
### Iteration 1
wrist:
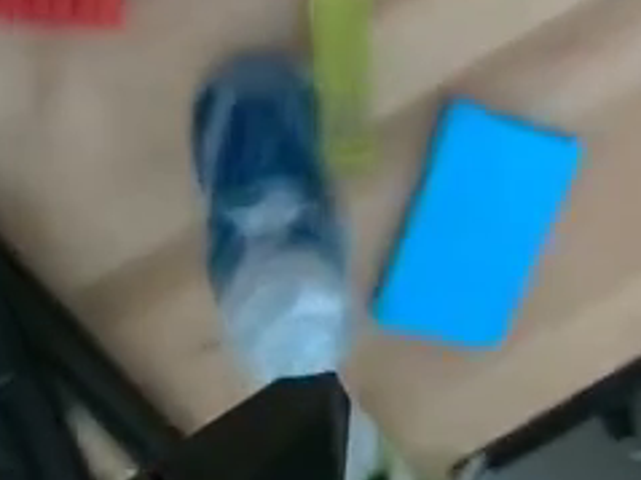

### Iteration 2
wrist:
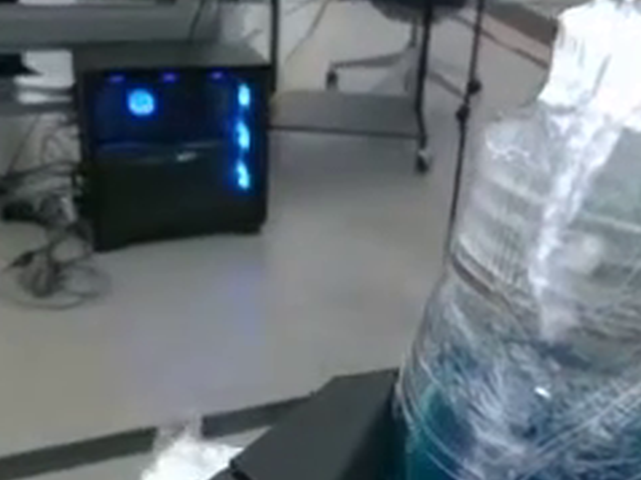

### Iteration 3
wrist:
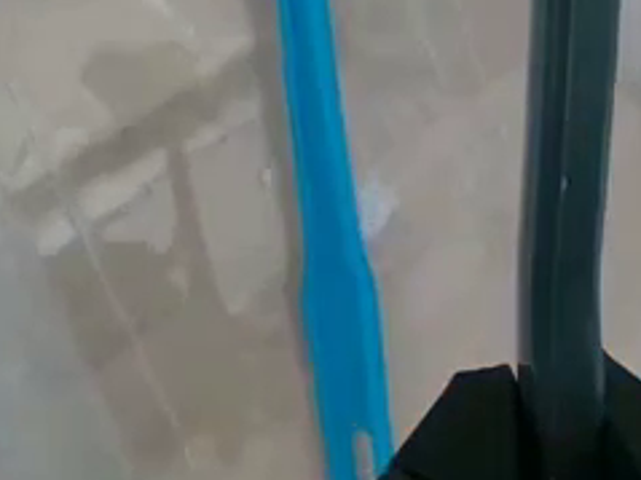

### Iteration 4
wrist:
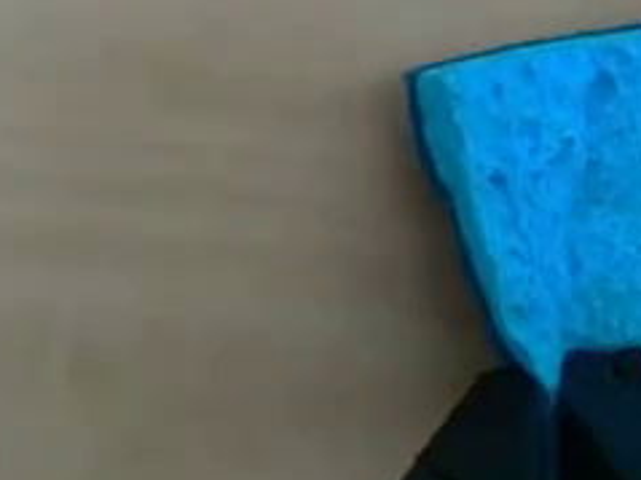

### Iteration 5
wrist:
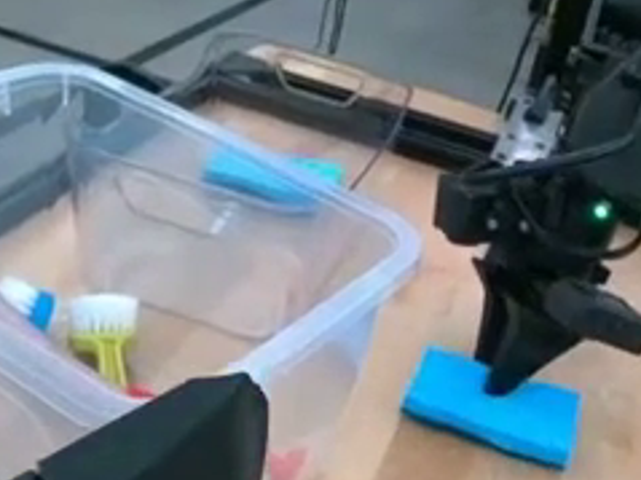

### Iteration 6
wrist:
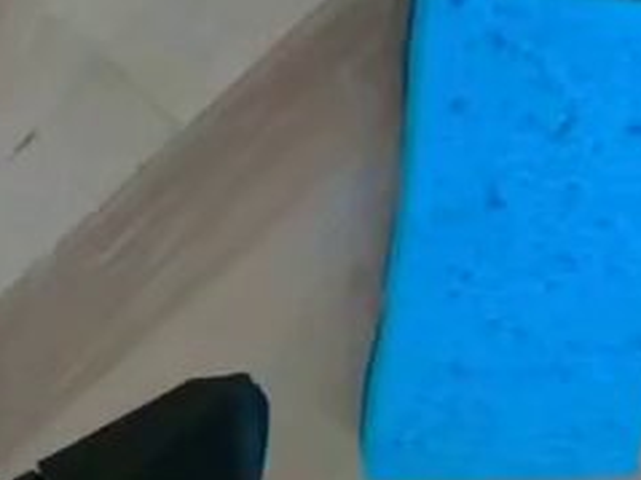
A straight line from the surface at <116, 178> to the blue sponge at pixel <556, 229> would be 8.4 centimeters long.
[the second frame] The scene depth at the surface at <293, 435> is 8.3 centimeters.
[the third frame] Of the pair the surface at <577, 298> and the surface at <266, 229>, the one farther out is the surface at <266, 229>.
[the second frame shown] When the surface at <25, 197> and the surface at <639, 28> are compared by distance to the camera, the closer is the surface at <639, 28>.
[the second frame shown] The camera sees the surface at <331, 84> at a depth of 336.9 centimeters.
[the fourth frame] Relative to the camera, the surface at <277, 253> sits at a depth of 10.2 centimeters.
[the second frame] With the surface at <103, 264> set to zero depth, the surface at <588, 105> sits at -219.1 centimeters.
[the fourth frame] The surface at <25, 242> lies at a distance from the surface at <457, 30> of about 5.4 centimeters.
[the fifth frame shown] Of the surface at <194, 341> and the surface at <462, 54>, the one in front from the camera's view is the surface at <194, 341>.
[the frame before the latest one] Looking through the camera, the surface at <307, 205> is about 44.4 centimeters away.
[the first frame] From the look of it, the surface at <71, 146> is 34.7 centimeters from the camera.
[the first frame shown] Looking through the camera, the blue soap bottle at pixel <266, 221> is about 23.1 centimeters away.
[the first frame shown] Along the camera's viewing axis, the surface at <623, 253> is 39.9 centimeters out.
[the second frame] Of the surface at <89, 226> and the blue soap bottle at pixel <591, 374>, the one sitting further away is the surface at <89, 226>.
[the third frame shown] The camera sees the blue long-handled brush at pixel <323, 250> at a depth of 24.2 centimeters.
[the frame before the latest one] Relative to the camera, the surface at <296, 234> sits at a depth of 45.9 centimeters.
